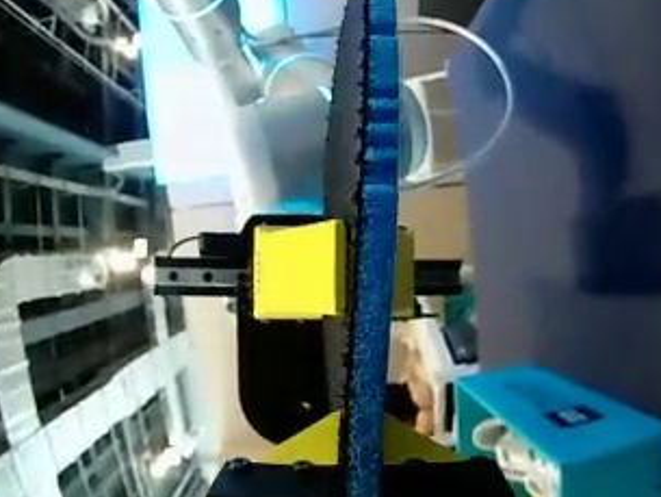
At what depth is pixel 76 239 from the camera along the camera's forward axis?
18.331 feet

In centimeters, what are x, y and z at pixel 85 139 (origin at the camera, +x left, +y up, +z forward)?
(327.1, 140.7, 535.9)

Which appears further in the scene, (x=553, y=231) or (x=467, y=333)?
(x=467, y=333)

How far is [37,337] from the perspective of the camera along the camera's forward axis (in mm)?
4503

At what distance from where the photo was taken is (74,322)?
5.196 meters

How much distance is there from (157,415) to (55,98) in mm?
4701

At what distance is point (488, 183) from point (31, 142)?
5.593 metres

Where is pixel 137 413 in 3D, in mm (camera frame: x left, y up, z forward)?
(2769, -2337, 5838)

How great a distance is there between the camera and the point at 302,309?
12.0 cm

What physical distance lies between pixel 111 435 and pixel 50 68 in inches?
191.05

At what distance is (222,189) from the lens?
2.340 meters

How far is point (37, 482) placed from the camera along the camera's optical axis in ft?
11.585

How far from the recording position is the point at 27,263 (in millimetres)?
4212

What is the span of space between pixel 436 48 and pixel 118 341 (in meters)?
5.925

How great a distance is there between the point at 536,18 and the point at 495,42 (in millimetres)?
164

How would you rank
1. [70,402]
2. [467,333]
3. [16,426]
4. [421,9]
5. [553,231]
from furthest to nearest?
1. [70,402]
2. [16,426]
3. [467,333]
4. [421,9]
5. [553,231]

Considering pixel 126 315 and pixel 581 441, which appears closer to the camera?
pixel 581 441

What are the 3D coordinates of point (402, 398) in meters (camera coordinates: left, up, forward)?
(-0.308, -0.660, 1.928)

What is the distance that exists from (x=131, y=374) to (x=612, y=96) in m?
6.319

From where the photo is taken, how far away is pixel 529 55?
23.35 inches

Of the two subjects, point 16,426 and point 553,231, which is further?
point 16,426

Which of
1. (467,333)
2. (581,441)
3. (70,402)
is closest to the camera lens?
(581,441)

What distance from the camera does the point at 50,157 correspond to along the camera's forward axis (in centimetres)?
519.6
